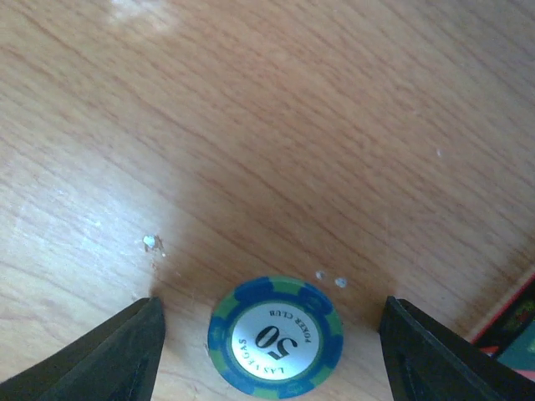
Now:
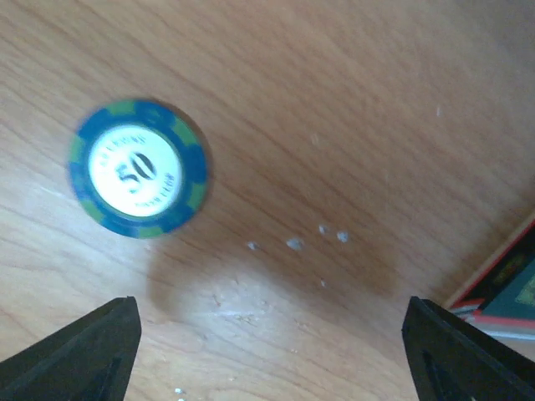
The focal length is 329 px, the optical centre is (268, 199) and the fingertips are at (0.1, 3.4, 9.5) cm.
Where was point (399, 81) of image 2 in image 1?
[396, 120]
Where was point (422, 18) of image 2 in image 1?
[419, 55]
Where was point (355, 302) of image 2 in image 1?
[355, 351]
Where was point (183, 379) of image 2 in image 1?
out of view
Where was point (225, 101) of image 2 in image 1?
[216, 143]
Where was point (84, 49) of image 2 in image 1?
[70, 92]
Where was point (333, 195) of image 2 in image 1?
[330, 239]
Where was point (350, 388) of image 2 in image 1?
out of view
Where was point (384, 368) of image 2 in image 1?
out of view
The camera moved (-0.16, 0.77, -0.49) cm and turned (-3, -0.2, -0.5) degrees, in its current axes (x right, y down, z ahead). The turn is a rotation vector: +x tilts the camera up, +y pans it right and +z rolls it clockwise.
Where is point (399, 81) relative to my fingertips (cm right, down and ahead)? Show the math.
Same point in image 1: (396, 120)
Lens distortion: small
Without the rotation = (396, 120) rotated by (3, 0.2, 0.5) degrees = (400, 103)
Disparity in y = 103 − 81 = 22 px
Pixels from centre = 103 − 199 = -96 px
Depth = (focal length × move down − pixels from centre × move ahead) / disparity = (329 × 0.77 − (-96) × (-0.49)) / 22 = (253.33 − 47.04) / 22 = 206.29 / 22 = 9.4 cm
Right of the camera = (x − centre x) × depth / focal length = (399 − 268) × 9.4 / 329 = 3.7 cm
Down from the camera = (y − centre y) × depth / focal length = (81 − 199) × 9.4 / 329 = -3.4 cm
From the fingertips = (right, down, depth) − fingertips = (3.7, -3.4, 9.4) − (0.1, 3.4, 9.5) = (3.6, -6.8, -0.1) cm
Between the fingers? no
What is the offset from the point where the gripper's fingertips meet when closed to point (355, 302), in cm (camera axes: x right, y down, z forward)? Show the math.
Same point in image 1: (355, 351)
Lens distortion: small
Without the rotation = (355, 351) rotated by (3, 0.2, 0.5) degrees = (353, 331)
Disparity in y = 331 − 302 = 29 px
Pixels from centre = 331 − 199 = 132 px
Depth = (focal length × move down − pixels from centre × move ahead) / disparity = (329 × 0.77 − 132 × (-0.49)) / 29 = (253.33 − (-64.68)) / 29 = 318.01 / 29 = 11.0 cm
Right of the camera = (x − centre x) × depth / focal length = (355 − 268) × 11.0 / 329 = 2.9 cm
Down from the camera = (y − centre y) × depth / focal length = (302 − 199) × 11.0 / 329 = 3.4 cm
From the fingertips = (right, down, depth) − fingertips = (2.9, 3.4, 11.0) − (0.1, 3.4, 9.5) = (2.8, 0.0, 1.5) cm
Between the fingers? maybe
